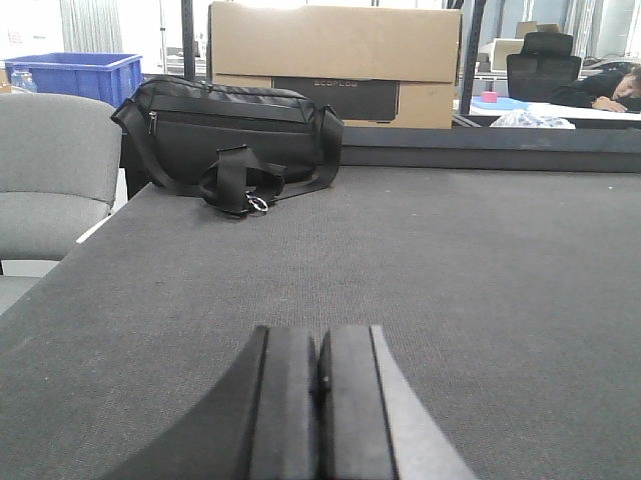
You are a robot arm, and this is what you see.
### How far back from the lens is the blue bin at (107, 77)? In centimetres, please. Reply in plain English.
The z-distance from the camera to the blue bin at (107, 77) is 137.5cm.

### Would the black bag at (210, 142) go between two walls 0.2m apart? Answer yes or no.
no

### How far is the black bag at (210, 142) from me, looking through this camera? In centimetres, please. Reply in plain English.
The range from the camera to the black bag at (210, 142) is 75.9cm.

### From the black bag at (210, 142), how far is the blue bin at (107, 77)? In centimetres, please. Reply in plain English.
Measured in 3D, the distance from the black bag at (210, 142) to the blue bin at (107, 77) is 78.5cm.

